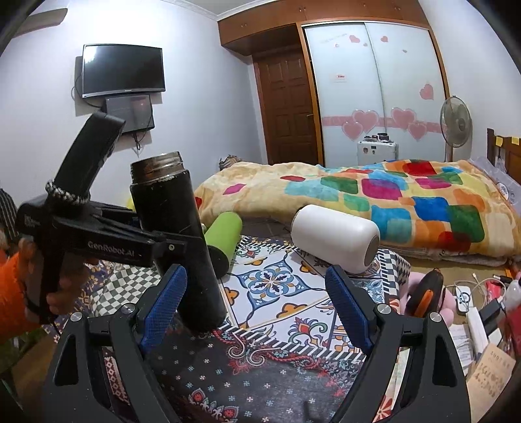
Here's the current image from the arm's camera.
To end up at the white bottle seen at [335, 237], should the black cup be nudged left or right? Answer: Right
Looking at this image, is the green bottle seen at [223, 241] placed to the right or the left of the white bottle seen at [335, 237]? Answer: Left
Does the white bottle seen at [335, 237] span less than 100 mm in width? Return a boolean. Answer: True
Would a robot that picked up the green bottle seen at [223, 241] and carried it to the black cup need to move it farther from the camera or closer to the camera? Answer: Closer
Toward the black cup: does the white bottle seen at [335, 237] go closer to the camera or farther from the camera? Answer: Closer
